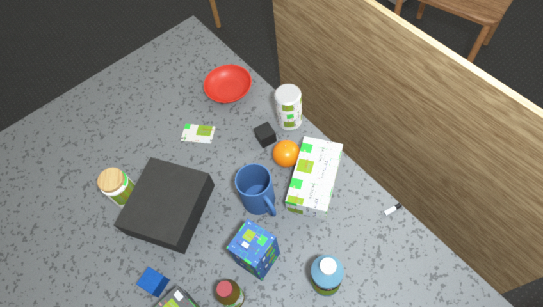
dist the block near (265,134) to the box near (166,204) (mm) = 297
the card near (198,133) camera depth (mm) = 1067
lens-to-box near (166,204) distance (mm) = 896
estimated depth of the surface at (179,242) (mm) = 861
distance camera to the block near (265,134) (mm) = 998
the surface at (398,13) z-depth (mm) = 1807
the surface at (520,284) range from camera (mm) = 1342
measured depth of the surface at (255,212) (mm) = 923
